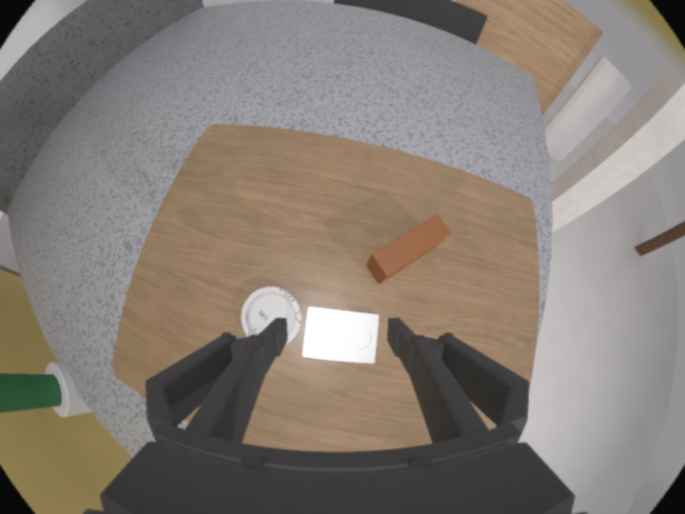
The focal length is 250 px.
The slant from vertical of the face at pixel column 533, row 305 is 90 deg.
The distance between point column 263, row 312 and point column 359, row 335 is 10cm.
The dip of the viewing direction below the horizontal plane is 72 deg.
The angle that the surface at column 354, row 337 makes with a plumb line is 90 deg.
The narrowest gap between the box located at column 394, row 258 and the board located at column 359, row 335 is 3cm.
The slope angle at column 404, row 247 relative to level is 0 deg.
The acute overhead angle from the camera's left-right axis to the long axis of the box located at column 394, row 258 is 32 deg.
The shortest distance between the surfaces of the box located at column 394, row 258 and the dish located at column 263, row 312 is 8cm.
